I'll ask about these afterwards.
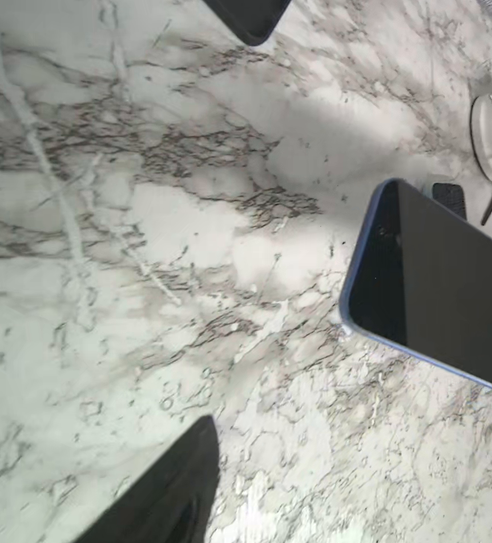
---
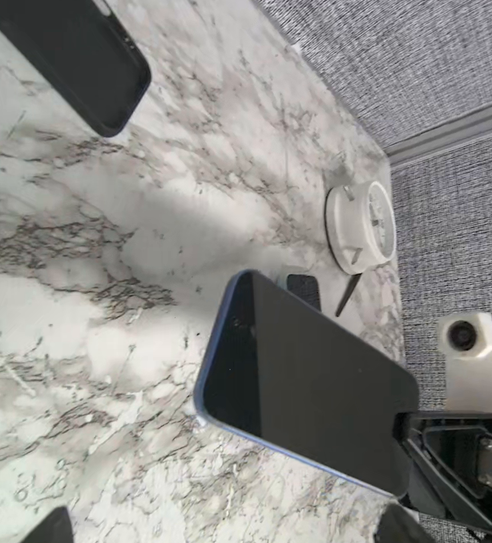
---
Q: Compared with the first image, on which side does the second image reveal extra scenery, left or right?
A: Right.
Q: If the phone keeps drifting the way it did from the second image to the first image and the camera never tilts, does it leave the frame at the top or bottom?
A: Top.
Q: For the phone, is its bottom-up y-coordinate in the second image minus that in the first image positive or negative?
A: Negative.
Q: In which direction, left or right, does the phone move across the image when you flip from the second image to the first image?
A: Right.
